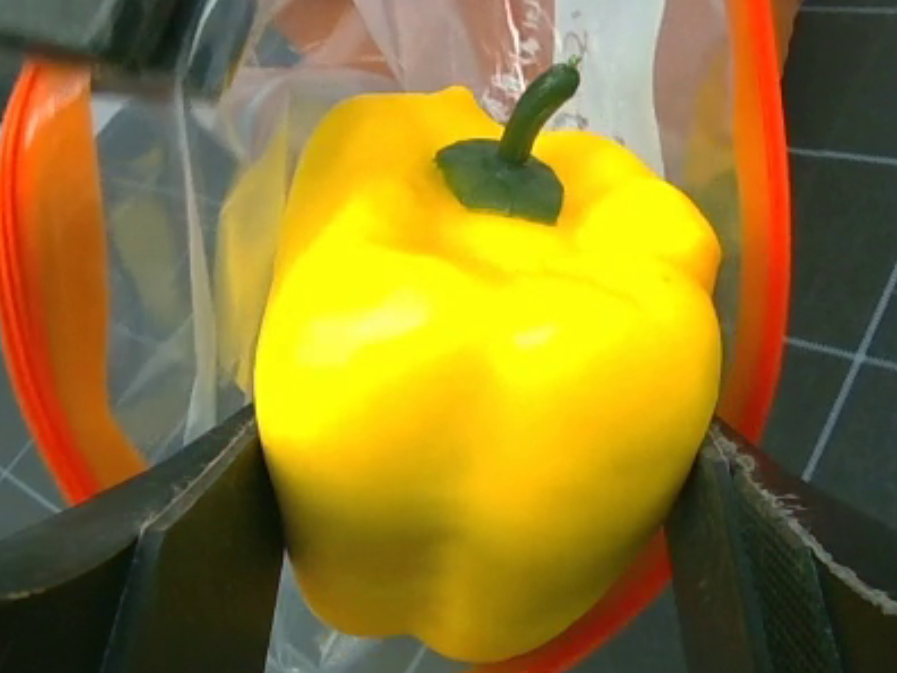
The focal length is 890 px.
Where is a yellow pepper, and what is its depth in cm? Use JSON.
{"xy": [488, 354], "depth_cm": 10.7}
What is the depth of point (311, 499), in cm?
11.8
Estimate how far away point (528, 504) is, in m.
0.112
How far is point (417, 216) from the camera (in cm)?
11.9
